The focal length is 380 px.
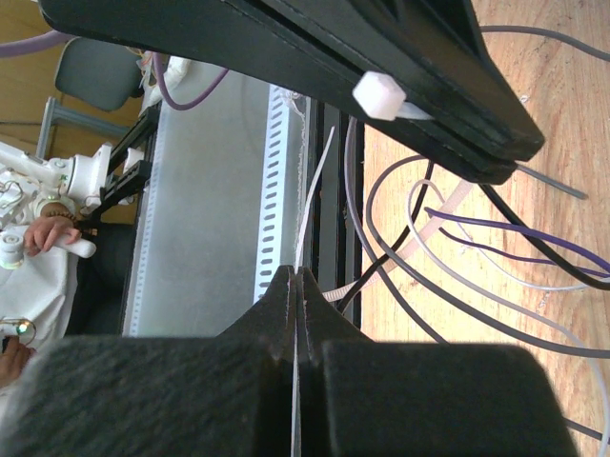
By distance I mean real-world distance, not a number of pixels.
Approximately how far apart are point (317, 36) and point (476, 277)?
17.0cm

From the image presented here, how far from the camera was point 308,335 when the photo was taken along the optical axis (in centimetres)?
7.9

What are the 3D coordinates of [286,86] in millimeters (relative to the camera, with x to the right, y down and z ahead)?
(-5, -37, 96)

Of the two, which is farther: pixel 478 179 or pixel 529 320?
pixel 529 320

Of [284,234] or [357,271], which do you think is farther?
[284,234]

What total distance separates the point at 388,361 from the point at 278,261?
0.316 metres

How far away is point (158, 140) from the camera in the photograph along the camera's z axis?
713 millimetres

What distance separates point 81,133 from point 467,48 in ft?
9.928

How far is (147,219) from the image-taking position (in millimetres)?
671

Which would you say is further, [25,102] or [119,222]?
[25,102]

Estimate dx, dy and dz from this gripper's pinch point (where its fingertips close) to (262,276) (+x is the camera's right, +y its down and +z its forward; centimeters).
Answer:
(-3.7, 2.6, 21.4)

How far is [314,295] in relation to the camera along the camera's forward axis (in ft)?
0.357

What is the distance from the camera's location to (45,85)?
7.984ft

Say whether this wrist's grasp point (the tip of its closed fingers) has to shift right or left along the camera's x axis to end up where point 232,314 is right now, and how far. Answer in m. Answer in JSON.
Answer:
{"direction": "left", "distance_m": 0.073}

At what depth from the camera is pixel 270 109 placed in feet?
1.337

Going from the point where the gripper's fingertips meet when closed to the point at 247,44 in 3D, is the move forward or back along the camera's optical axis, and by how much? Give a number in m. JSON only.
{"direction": "back", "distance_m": 0.056}

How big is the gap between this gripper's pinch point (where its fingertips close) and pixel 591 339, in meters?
0.136

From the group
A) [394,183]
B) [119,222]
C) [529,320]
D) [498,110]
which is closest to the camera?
[498,110]

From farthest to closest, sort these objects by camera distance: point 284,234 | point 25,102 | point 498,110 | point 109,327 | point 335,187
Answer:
point 25,102 → point 109,327 → point 284,234 → point 335,187 → point 498,110

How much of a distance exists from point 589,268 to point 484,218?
0.056 m

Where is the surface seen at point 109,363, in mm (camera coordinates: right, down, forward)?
(-17, 11, 32)

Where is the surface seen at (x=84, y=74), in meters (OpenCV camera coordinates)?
(-0.877, -0.615, 1.457)

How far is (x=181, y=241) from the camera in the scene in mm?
536

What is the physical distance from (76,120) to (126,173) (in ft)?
7.183

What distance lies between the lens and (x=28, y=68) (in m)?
2.343

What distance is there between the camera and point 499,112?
7.5 centimetres

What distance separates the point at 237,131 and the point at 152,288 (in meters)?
0.297
